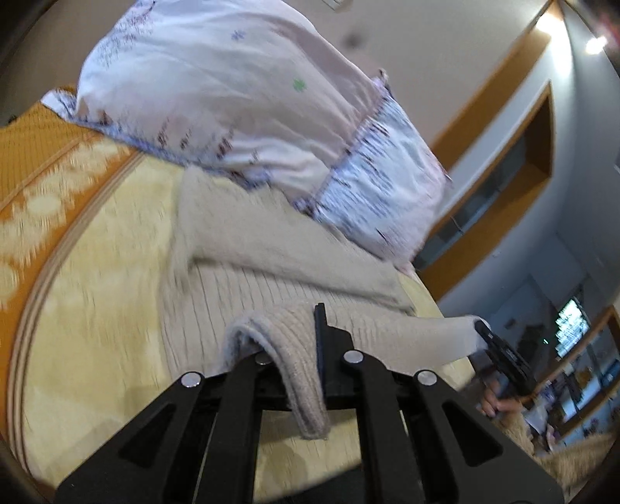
Given the spot at pixel (202, 149) and the spot at pixel (372, 361), return the one closer to the camera.

The spot at pixel (372, 361).

Given the spot at pixel (457, 255) and the spot at pixel (462, 167), return the one closer to the camera.

The spot at pixel (462, 167).

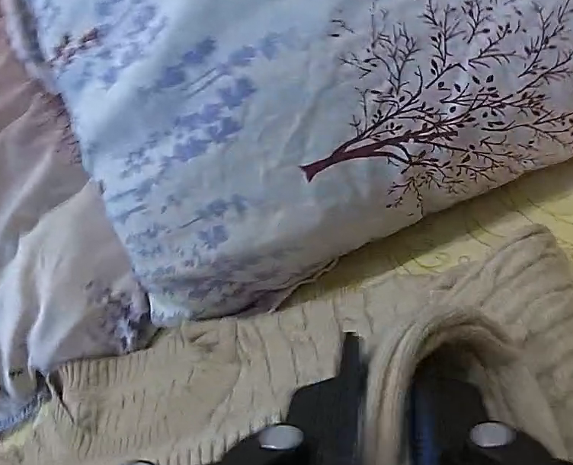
Given the spot at pixel (408, 185) and the spot at pixel (147, 144), return the one closer to the camera.

The spot at pixel (408, 185).

Given the spot at pixel (243, 345) and the spot at pixel (11, 367), return the one closer to the camera.

The spot at pixel (243, 345).

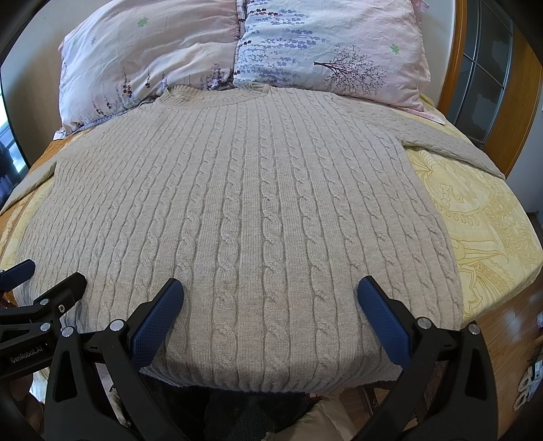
Given the spot at pixel (316, 375) and the spot at pixel (349, 242), return the one closer to the camera.

The spot at pixel (316, 375).

Given the spot at pixel (438, 292) and the spot at pixel (165, 59), return the one closer to the camera.

The spot at pixel (438, 292).

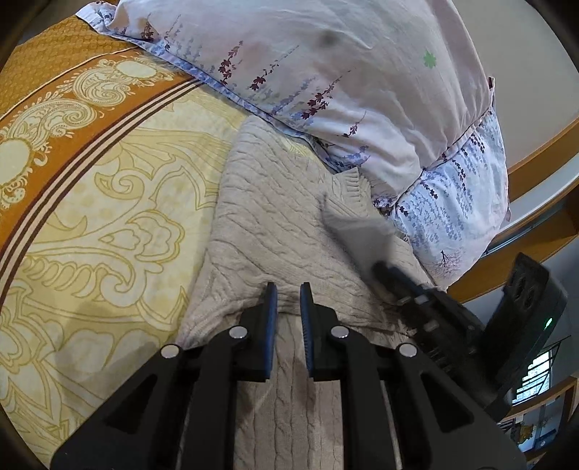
Given the spot at pixel (318, 240) and the spot at pixel (237, 370), return the one closer to the camera.

The spot at pixel (237, 370).

Given the spot at pixel (266, 371) and the spot at pixel (212, 263), return the one closer to the camera.

The spot at pixel (266, 371).

